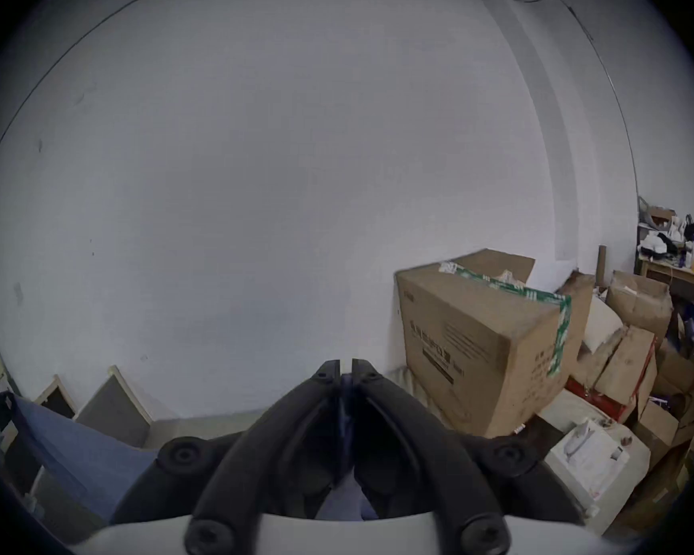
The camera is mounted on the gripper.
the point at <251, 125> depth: 67.5 cm
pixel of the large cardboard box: <485, 345>
